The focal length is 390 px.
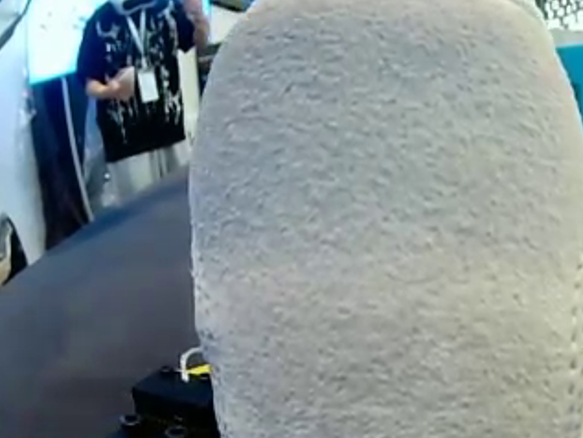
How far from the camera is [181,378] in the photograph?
0.092m

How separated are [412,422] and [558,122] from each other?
1.83 inches

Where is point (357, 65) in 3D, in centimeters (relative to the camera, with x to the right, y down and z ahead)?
(0.8, -2.1, 4.9)

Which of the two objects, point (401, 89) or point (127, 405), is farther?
point (127, 405)

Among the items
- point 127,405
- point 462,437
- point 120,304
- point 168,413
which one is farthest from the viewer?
point 120,304

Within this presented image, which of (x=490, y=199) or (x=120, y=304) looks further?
(x=120, y=304)

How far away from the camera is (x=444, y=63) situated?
46 mm

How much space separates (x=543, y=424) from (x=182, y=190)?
537 mm

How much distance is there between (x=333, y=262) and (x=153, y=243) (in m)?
0.335

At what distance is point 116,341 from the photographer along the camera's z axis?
0.681 feet

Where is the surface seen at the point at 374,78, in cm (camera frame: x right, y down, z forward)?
(1.0, -1.9, 4.9)

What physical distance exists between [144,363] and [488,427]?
0.183 m

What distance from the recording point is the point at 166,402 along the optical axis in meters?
0.079

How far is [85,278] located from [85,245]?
0.098 m

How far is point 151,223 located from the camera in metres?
0.413

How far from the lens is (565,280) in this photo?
42 mm

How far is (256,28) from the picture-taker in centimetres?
5.7

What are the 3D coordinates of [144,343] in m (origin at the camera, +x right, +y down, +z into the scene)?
(-0.087, 0.068, 0.202)

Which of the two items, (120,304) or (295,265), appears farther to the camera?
(120,304)

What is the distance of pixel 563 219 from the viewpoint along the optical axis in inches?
1.69

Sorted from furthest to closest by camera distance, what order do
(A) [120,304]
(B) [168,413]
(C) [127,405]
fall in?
(A) [120,304]
(C) [127,405]
(B) [168,413]

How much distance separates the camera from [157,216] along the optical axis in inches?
17.28

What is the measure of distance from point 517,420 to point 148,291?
259 mm
